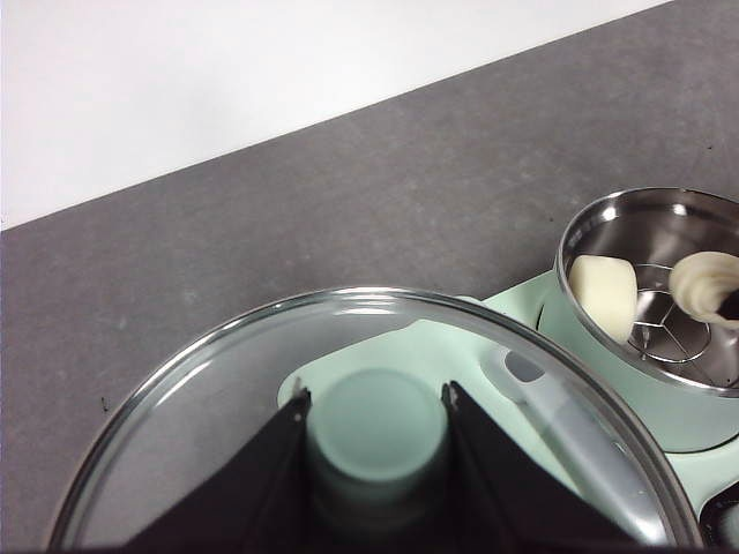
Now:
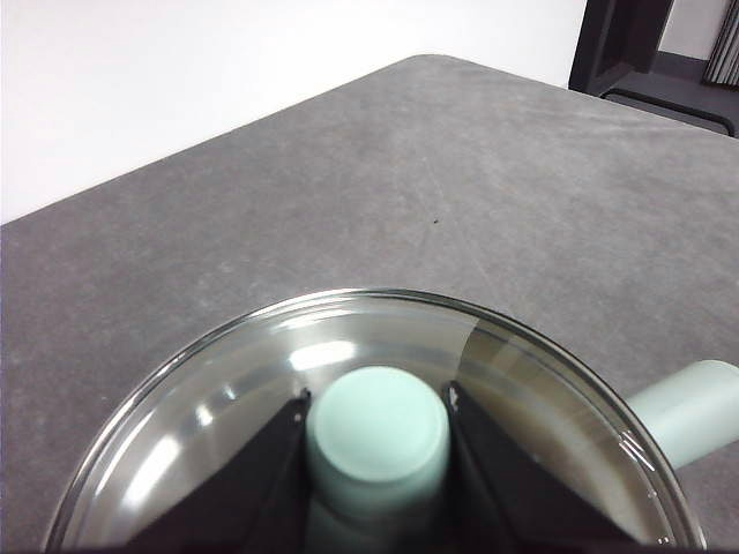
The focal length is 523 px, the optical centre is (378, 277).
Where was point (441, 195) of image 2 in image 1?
[719, 126]
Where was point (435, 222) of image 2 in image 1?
[710, 148]
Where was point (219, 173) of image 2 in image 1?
[534, 80]
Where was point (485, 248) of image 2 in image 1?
out of view
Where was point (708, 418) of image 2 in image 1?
out of view
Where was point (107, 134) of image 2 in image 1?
[465, 40]
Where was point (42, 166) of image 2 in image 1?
[422, 60]
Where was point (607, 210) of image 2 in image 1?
out of view
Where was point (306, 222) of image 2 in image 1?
[601, 130]
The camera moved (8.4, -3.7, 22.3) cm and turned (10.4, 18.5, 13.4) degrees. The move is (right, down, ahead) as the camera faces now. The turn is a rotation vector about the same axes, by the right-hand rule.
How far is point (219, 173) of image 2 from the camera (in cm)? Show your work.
Match in image 1: (534, 80)
Lens distortion: small
Corrected for the turn = (534, 80) rotated by (-10.4, -18.5, -13.4) degrees = (323, 177)
Parallax in x = 323 - 219 = 104 px
Pixels from centre = 323 - 378 = -55 px
Depth = (focal length · move right - pixels from centre · move ahead) / parallax = (523 · 8.4 - (-55) · 22.3) / 104 = (4393.2 - (-1226.5)) / 104 = 5619.7 / 104 = 54.0 cm
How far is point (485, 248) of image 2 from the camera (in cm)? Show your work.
Match in image 1: out of view, so can't triangulate
Estimated depth ≈ 45.9 cm
